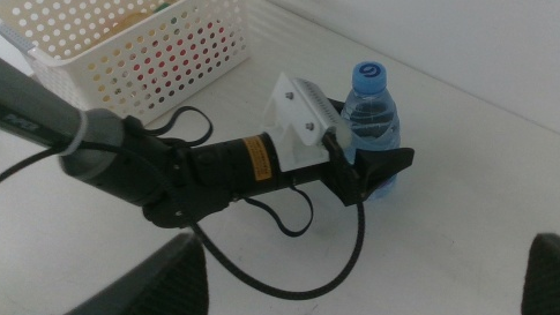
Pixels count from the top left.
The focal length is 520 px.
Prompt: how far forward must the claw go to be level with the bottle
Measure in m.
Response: The bottle is 0.370 meters ahead.

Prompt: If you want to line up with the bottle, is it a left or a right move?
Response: The answer is right.

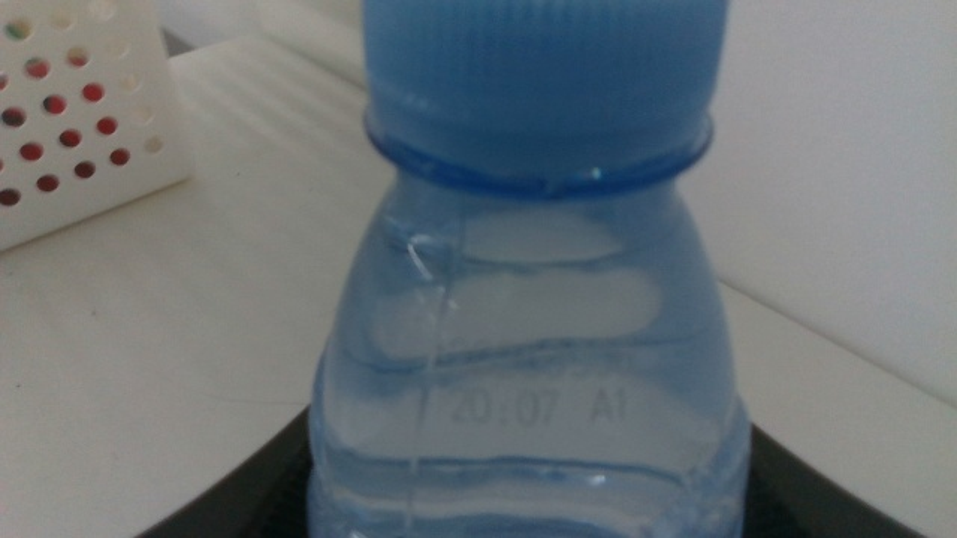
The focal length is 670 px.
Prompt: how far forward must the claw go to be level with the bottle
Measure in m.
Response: The bottle is 0.111 meters ahead.

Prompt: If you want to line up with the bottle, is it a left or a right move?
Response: The answer is right.

